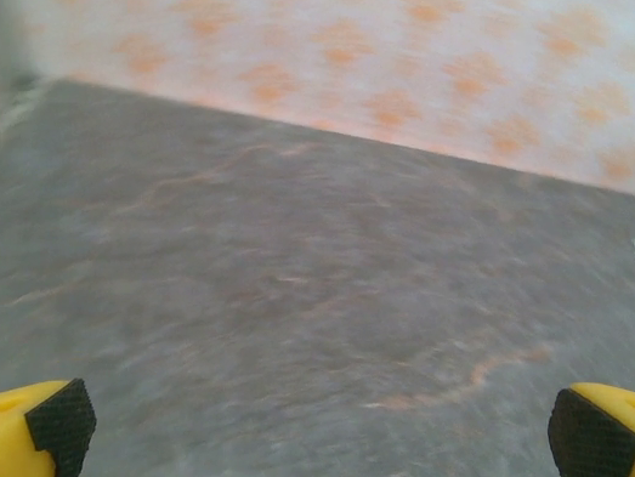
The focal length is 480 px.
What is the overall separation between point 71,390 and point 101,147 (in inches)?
17.11

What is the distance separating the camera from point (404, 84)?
51.3 cm

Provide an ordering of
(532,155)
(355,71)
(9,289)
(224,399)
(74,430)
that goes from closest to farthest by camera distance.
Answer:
(74,430), (224,399), (9,289), (355,71), (532,155)

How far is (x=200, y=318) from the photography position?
1.217 feet

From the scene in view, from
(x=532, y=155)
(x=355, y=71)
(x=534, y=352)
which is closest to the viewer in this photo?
(x=534, y=352)

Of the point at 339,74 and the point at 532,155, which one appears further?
the point at 532,155

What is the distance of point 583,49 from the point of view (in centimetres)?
46.7

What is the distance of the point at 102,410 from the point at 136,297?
0.289ft

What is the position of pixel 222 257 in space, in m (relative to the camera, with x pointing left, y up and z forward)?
(0.081, -0.017, 0.412)

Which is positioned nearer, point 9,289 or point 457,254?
point 9,289

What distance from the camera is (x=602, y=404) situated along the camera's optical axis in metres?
0.08

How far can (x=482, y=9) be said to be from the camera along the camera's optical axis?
0.45 meters

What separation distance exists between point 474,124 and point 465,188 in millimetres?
76

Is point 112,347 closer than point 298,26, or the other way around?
point 112,347

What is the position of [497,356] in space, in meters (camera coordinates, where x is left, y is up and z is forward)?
(-0.150, -0.098, 0.398)

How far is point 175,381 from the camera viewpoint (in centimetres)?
33.6

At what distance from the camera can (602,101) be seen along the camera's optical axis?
50.6 cm

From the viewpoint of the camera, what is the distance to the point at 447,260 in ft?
1.50

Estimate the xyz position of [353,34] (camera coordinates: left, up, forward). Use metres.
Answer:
(-0.037, 0.207, 0.479)

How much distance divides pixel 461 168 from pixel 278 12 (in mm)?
266

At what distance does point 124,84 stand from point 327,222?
0.958 ft

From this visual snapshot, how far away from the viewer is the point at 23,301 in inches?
13.86

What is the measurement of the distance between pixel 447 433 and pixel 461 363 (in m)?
0.06
